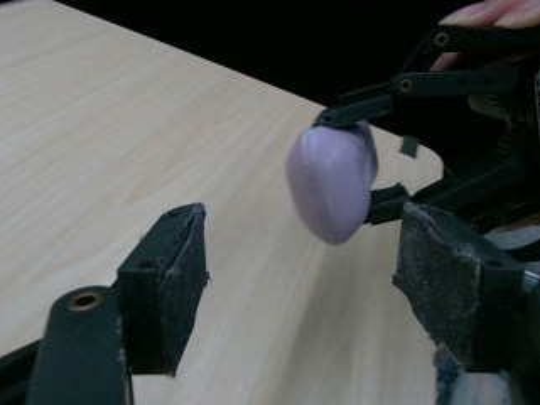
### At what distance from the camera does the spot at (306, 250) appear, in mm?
It's roughly 301 mm from the lens.

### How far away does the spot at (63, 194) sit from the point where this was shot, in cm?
Roughly 28.6 cm.

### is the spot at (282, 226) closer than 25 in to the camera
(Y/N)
Y.

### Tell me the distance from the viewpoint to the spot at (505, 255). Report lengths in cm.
Roughly 6.9 cm from the viewpoint.

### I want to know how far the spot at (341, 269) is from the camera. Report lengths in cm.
Somewhere near 29.5 cm.

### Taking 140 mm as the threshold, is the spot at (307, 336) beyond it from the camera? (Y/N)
Y.

